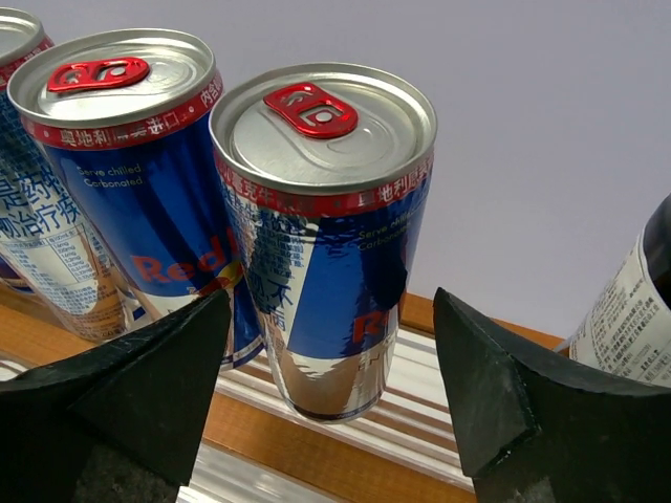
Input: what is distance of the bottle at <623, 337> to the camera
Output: 0.105 meters
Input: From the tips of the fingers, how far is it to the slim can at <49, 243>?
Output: 0.107 meters
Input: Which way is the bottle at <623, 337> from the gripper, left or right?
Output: right
